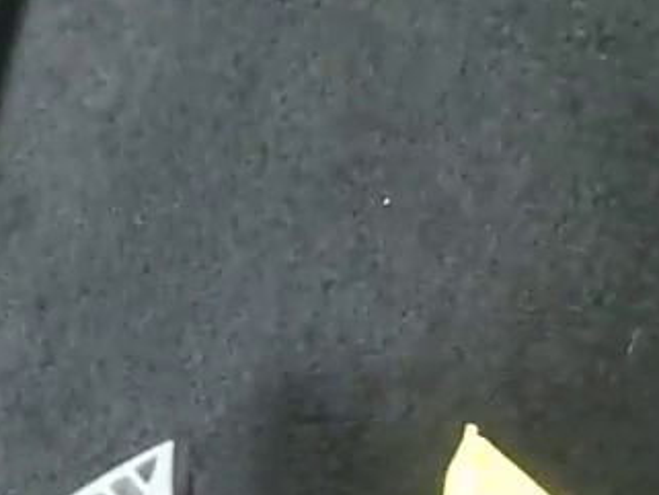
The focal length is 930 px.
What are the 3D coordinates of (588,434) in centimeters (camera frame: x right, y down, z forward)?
(4.2, 3.0, 15.5)

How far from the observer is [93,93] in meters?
0.147

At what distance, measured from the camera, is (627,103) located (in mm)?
157

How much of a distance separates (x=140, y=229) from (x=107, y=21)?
3.3 centimetres

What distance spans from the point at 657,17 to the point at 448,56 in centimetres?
3.4

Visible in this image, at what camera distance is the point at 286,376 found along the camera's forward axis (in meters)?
0.149

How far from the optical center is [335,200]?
5.94 inches

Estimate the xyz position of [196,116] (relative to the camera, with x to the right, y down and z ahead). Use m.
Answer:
(-0.021, -0.021, 0.149)

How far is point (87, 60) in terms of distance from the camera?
147 millimetres

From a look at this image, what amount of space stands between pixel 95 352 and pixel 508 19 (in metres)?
0.084

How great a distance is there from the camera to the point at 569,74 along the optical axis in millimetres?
156

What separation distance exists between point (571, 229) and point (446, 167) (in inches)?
0.88

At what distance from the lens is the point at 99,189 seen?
0.480 feet

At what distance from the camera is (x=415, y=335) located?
0.152 metres

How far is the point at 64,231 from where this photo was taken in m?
0.145

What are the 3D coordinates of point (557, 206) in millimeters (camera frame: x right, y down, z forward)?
(36, -6, 155)

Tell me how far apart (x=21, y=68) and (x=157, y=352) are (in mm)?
49

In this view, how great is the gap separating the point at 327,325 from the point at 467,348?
2.3 centimetres
